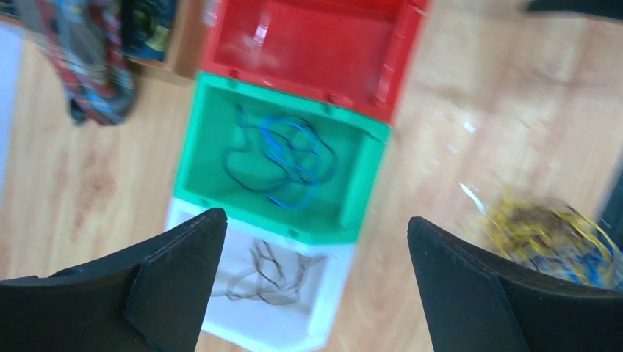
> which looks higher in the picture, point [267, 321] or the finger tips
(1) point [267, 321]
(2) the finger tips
(2) the finger tips
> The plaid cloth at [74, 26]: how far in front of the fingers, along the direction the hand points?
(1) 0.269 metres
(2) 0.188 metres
(2) 0.188 metres
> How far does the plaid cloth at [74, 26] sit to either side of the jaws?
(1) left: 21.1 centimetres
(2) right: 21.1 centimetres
(1) left: 21.1 centimetres
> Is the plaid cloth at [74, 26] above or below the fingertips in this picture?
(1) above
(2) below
(1) above
